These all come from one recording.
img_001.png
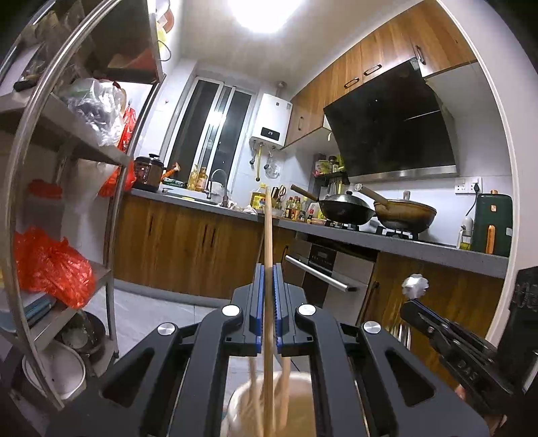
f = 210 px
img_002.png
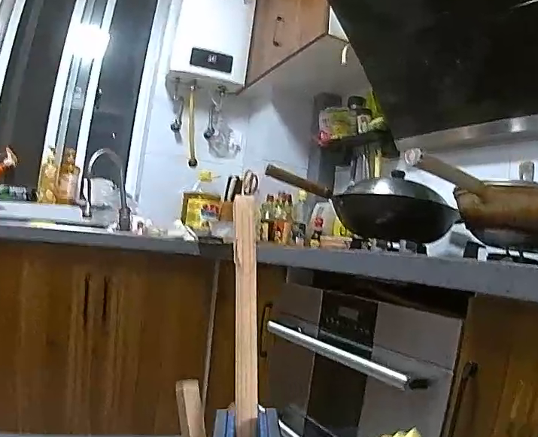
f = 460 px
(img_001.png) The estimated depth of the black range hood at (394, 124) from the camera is 93 cm.
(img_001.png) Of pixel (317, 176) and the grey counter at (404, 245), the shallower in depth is the grey counter at (404, 245).
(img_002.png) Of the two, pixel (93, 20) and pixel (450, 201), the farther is pixel (93, 20).
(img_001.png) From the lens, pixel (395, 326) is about 43 cm away.
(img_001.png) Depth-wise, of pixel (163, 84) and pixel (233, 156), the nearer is pixel (163, 84).
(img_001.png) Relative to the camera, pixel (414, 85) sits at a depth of 67 cm.
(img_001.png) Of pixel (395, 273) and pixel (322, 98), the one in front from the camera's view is pixel (395, 273).
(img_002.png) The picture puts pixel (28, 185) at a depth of 191 cm.
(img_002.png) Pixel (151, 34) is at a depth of 220 cm.
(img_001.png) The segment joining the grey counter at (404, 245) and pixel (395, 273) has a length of 9 cm.
